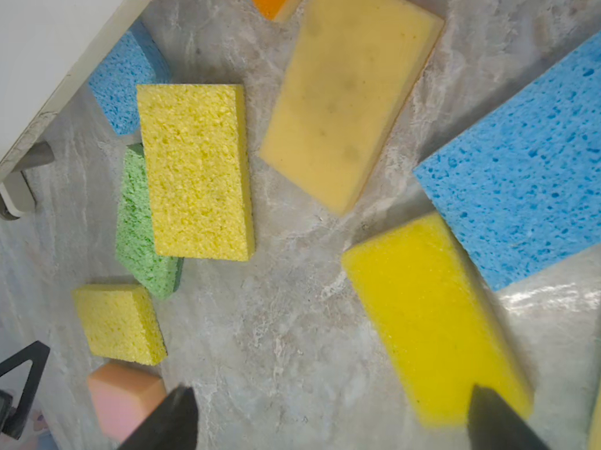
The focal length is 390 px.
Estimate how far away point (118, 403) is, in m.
0.416
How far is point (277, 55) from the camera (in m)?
0.257
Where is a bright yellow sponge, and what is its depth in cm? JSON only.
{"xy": [431, 314], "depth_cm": 22.3}
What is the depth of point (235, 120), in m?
0.267
